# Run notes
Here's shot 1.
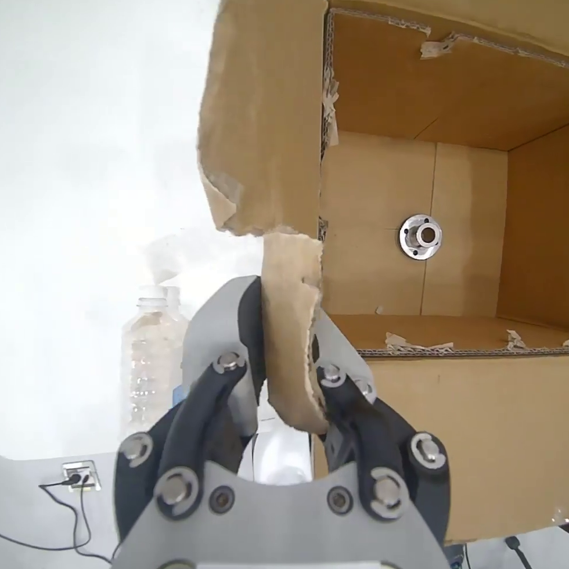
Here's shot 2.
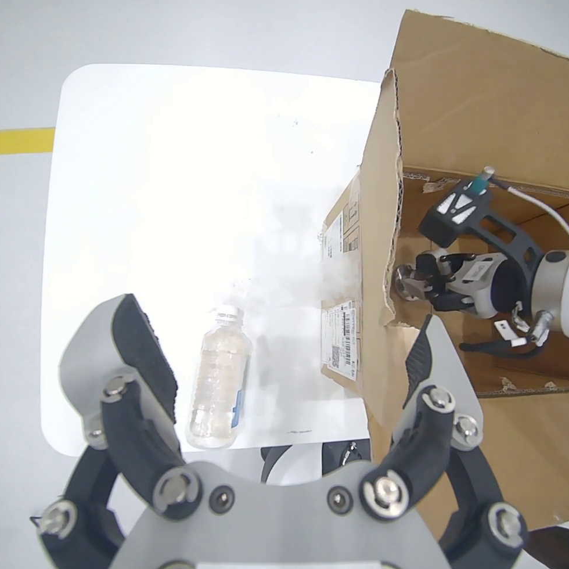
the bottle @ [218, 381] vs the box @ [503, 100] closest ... the box
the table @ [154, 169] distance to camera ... 41.2 centimeters
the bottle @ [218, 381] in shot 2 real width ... 6.6 centimeters
